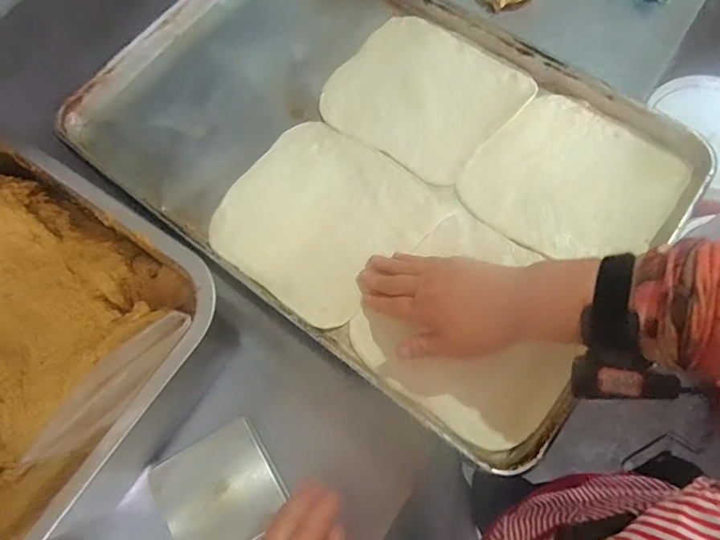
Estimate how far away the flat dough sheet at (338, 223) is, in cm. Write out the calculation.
Opposite edges: (274, 143), (413, 250)
Actual size ≈ 18.1 cm
Apparent size = √((413 − 274)² + (250 − 143)²) = 175 px
Focal length ≈ 470 px
Depth = focal length × actual size / apparent size = 470 × 18.1 / 175 = 48.6 cm
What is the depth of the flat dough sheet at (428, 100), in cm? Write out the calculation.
Opposite edges: (352, 56), (491, 136)
Actual size ≈ 18.1 cm
Apparent size = √((491 − 352)² + (136 − 56)²) = 160 px
Depth = focal length × actual size / apparent size = 470 × 18.1 / 160 = 53.2 cm
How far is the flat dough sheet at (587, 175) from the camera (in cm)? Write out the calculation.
Opposite edges: (483, 144), (652, 240)
Actual size ≈ 20.3 cm
Apparent size = √((652 − 483)² + (240 − 144)²) = 194 px
Depth = focal length × actual size / apparent size = 470 × 20.3 / 194 = 49.2 cm
